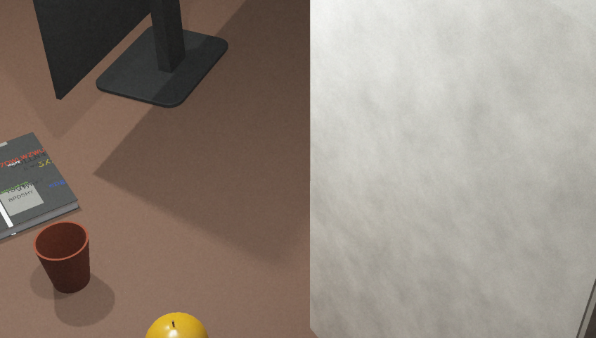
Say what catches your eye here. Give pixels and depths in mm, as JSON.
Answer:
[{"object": "monitor", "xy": [140, 64], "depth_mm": 1548}]

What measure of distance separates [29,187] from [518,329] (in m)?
0.828

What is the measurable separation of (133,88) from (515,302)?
0.944 metres

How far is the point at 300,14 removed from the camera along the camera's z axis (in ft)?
5.542

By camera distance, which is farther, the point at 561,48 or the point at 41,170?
the point at 41,170

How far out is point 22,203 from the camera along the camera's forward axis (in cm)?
127.0

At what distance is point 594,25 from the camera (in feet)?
1.752

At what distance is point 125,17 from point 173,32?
4.93 inches

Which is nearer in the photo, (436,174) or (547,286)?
(547,286)

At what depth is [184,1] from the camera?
5.671 feet

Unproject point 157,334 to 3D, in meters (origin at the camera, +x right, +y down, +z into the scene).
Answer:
(-0.167, 0.196, 1.027)

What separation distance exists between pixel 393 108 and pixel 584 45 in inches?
9.17

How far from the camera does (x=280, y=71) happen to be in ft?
5.072

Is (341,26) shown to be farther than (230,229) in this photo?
No

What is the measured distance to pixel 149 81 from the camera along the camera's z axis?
151.0 centimetres

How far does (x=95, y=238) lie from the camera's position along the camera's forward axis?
4.069 feet

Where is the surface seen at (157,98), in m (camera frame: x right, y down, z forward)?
(-0.241, -0.121, 1.473)

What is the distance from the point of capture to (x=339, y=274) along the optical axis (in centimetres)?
97.8
